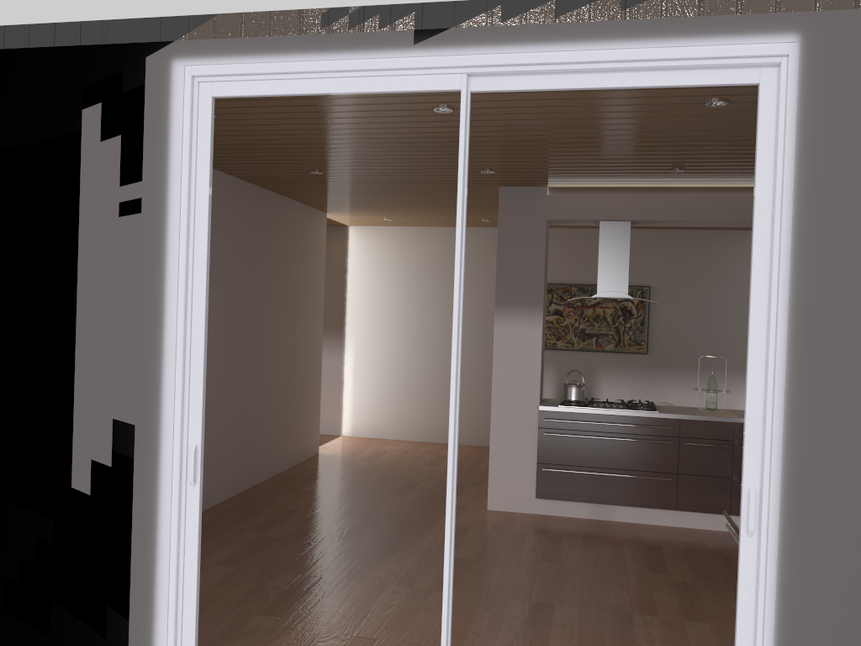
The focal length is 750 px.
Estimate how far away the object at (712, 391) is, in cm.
615.2
